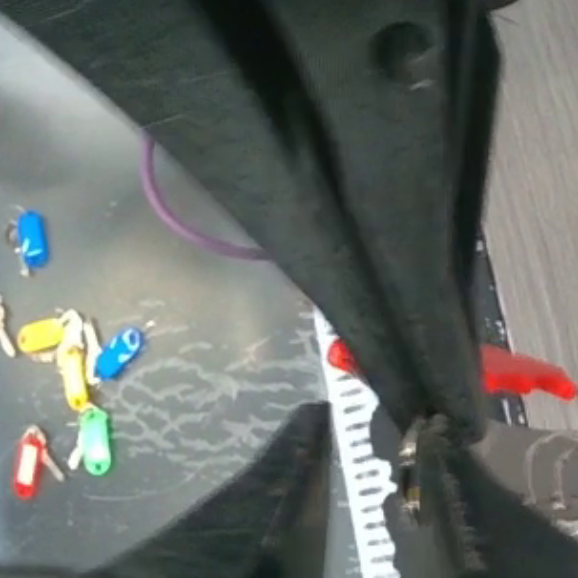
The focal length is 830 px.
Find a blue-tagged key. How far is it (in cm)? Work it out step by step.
Location: (121, 350)
Edge pixels: (96, 375), (139, 332)
Span in pixels = sqrt((139 - 96)**2 + (375 - 332)**2) = 61 px
Real span ~ 4.8 cm
Distance = focal length * real span / span in pixels = 830 * 4.8 / 61 = 65.3 cm
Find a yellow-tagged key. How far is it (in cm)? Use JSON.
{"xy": [42, 332], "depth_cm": 66.0}
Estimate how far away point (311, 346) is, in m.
0.569
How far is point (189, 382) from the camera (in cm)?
60.5
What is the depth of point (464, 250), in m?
0.157
